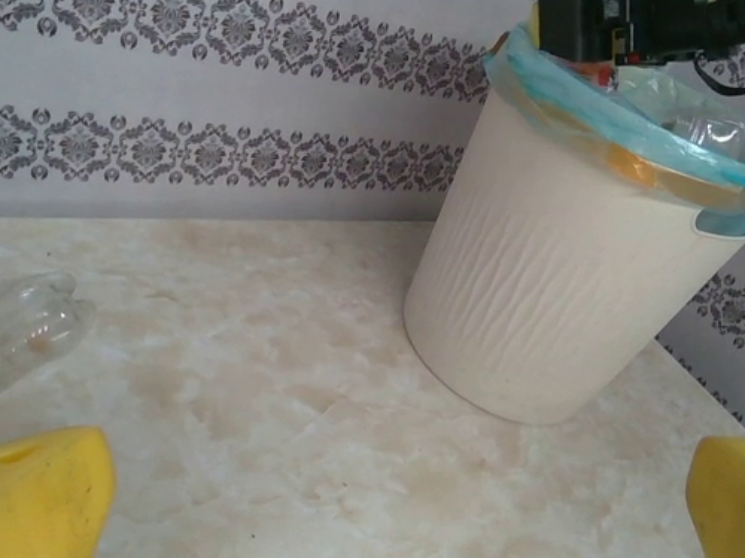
Gripper fingertips — closer to the bottle seen at (x=30, y=325) or the bin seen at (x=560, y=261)?
bin
